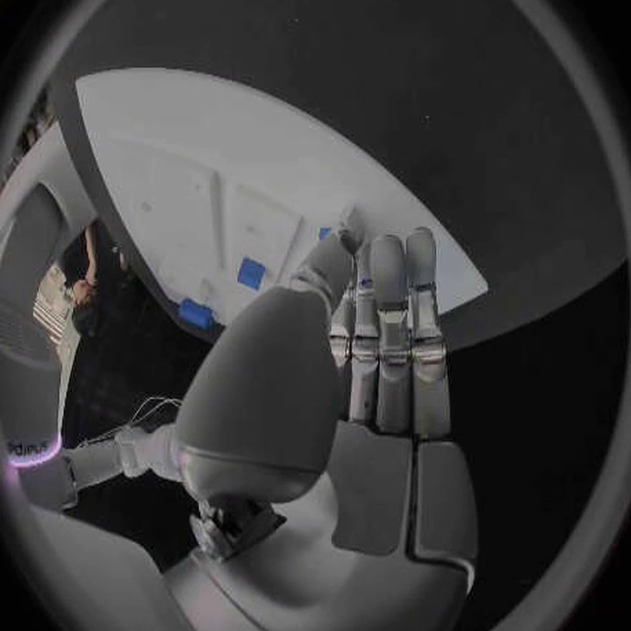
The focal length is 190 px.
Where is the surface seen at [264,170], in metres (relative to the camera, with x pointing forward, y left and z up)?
(0.106, 0.033, 0.076)

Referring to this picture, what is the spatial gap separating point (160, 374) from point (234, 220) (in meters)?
1.357

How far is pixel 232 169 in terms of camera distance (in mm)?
107

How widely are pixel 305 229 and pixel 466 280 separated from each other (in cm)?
14.7

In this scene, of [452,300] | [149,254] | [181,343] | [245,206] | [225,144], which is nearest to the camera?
[225,144]

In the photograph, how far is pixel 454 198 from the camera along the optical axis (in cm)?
9.5

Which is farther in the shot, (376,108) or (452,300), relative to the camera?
(452,300)

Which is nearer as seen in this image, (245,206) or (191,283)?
(245,206)

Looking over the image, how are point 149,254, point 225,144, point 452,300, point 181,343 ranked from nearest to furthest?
point 225,144
point 452,300
point 149,254
point 181,343

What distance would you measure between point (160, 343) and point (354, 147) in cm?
150.7

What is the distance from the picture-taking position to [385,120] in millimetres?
75

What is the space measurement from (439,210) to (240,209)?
0.471 feet

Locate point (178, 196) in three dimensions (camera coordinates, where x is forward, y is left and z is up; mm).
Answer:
(119, 114, 79)

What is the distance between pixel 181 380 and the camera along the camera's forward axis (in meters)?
1.034

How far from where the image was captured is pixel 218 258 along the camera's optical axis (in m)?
0.184

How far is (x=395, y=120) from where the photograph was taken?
7.3 centimetres

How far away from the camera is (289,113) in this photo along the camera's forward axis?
7.9 centimetres

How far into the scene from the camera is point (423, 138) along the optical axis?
2.98 inches

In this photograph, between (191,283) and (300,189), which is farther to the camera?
(191,283)

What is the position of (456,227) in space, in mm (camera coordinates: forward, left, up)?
(109, -104, 51)

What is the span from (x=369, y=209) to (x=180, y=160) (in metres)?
0.144

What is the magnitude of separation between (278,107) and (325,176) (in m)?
0.044

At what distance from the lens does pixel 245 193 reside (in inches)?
4.59
